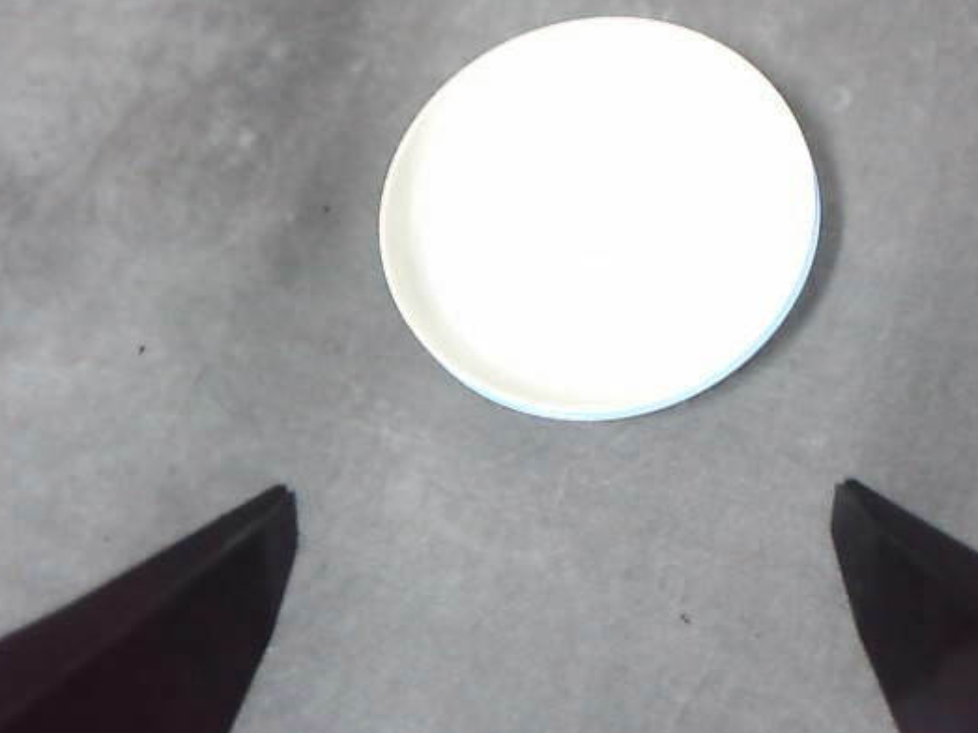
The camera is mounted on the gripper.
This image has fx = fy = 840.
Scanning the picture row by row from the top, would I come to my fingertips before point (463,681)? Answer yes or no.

yes

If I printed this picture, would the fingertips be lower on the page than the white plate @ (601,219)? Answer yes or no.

yes

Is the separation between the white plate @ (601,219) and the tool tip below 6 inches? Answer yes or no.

no

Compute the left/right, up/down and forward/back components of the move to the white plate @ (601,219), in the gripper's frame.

0.7 inches to the right; 1.5 inches down; 11.9 inches forward

